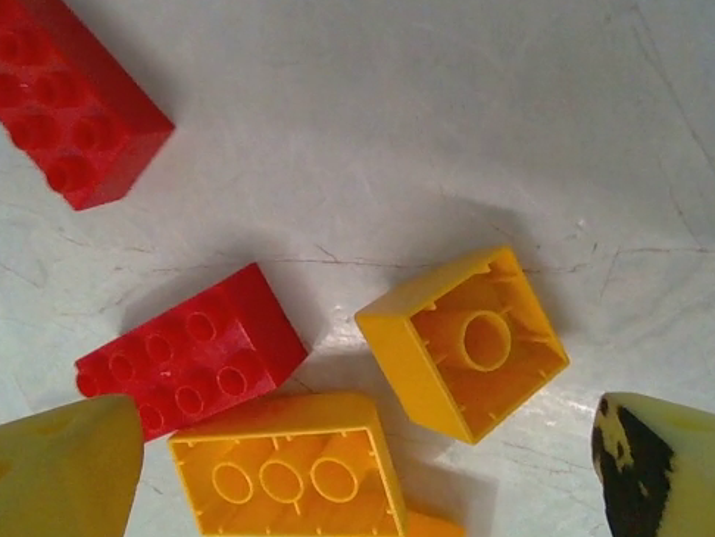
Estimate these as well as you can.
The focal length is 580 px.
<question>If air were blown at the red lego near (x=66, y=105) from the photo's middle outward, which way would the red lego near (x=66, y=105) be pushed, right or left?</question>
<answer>left</answer>
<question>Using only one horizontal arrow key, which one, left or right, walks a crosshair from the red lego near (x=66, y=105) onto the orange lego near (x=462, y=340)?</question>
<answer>right</answer>
